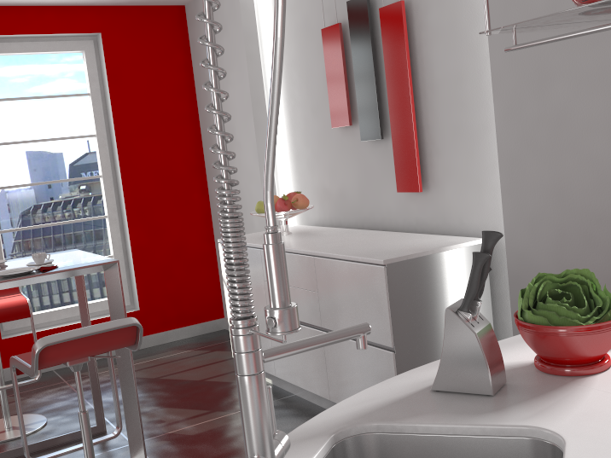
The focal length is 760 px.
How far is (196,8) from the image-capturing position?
5.75 m

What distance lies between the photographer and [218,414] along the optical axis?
418 centimetres

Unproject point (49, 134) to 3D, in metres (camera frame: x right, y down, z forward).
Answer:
(-1.88, -0.70, 5.58)

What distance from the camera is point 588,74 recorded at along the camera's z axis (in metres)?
2.80

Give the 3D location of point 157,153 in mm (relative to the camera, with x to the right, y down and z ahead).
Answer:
(-1144, -587, 5869)

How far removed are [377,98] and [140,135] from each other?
2293 millimetres

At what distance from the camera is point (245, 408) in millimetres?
1046

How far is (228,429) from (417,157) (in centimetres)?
174

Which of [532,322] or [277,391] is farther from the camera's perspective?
[277,391]

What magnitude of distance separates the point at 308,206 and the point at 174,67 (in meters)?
1.94

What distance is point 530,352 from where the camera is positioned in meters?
1.76

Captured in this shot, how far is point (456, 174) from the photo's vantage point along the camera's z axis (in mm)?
3831

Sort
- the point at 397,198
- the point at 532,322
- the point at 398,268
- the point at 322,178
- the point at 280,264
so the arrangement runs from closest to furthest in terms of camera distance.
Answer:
the point at 280,264
the point at 532,322
the point at 398,268
the point at 397,198
the point at 322,178

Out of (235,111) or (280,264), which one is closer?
(280,264)

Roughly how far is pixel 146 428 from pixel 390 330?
157 cm

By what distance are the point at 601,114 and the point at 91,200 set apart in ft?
13.2

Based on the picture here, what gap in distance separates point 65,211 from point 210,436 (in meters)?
2.51

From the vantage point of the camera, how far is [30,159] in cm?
552

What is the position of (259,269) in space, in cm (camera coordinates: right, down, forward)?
(-26, 24, 440)

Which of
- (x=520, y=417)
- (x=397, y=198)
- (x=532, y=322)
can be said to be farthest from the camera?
(x=397, y=198)

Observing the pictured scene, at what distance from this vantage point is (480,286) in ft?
4.99

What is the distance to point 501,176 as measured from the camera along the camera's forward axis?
10.7ft
